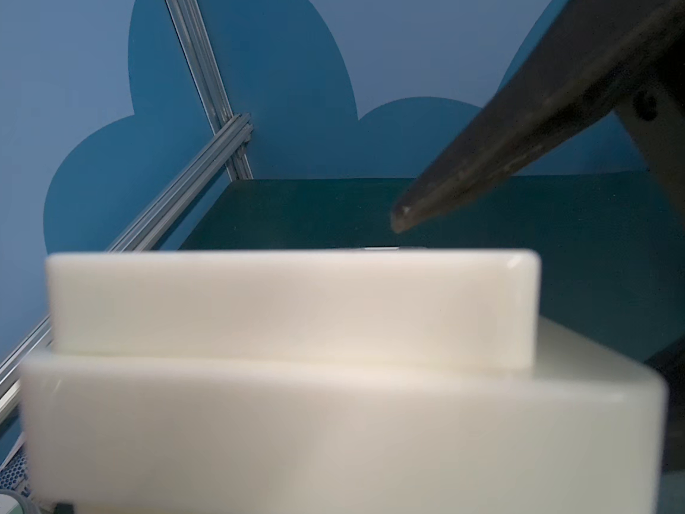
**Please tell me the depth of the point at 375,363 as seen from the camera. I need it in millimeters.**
51

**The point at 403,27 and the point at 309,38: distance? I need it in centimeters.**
14.1

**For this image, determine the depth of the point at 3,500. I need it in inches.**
10.9

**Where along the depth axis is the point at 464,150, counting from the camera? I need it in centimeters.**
8.5

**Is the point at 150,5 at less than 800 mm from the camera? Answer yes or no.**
yes

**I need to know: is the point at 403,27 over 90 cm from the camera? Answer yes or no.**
no

